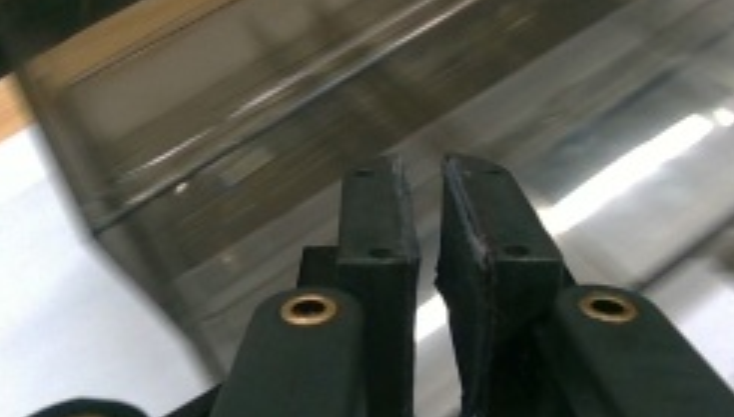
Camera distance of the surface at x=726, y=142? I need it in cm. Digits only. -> 24.4
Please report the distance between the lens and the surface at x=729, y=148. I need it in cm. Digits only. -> 24.3
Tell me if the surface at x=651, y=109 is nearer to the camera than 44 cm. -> yes
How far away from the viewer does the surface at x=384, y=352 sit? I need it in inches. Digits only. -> 3.4
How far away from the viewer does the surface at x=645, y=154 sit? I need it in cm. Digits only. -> 24.9
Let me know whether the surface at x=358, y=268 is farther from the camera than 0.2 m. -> no
